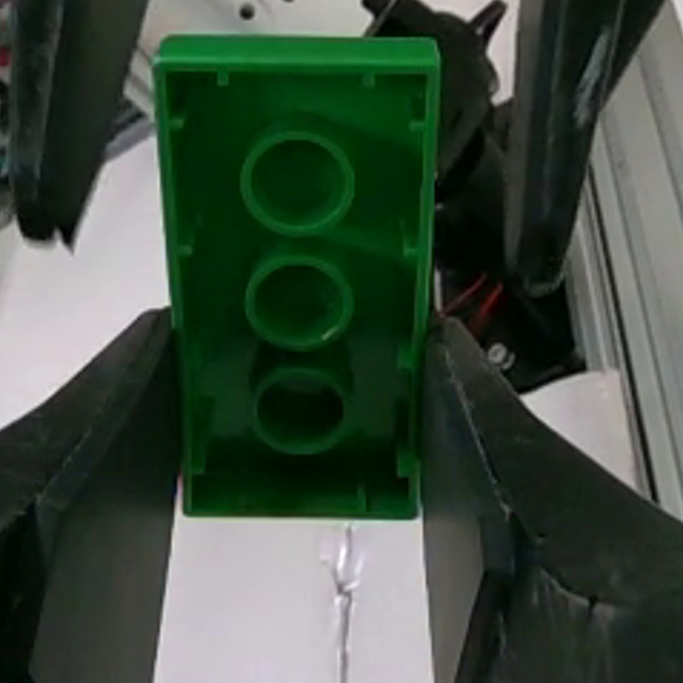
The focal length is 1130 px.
1. How wide is the green brick @ (298, 138) from the gripper's point of view? Use m.
0.031 metres
